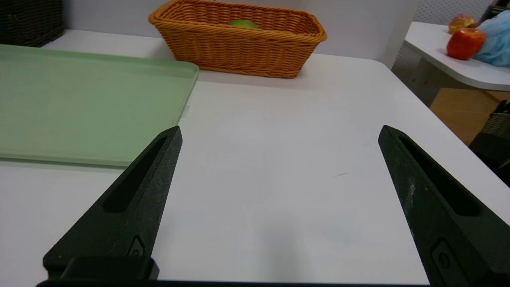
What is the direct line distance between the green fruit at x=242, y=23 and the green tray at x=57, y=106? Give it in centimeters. 32.4 cm
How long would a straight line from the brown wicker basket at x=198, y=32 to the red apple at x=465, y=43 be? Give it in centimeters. 67.7 cm
